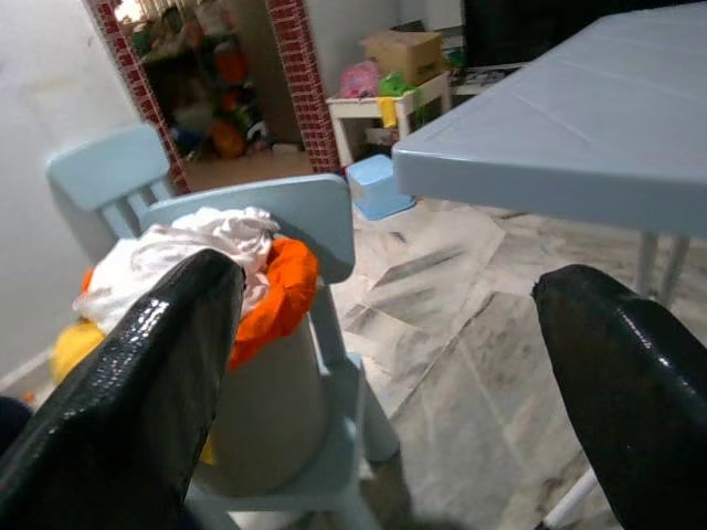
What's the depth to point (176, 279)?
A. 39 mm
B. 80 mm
B. 80 mm

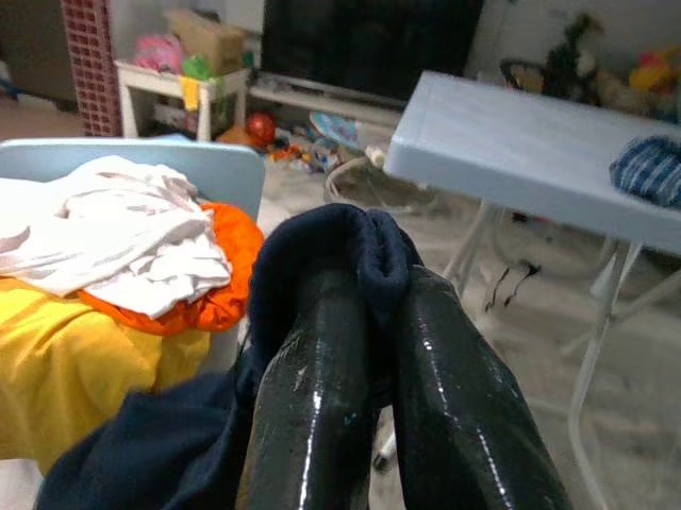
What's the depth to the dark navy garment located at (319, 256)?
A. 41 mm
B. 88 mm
B. 88 mm

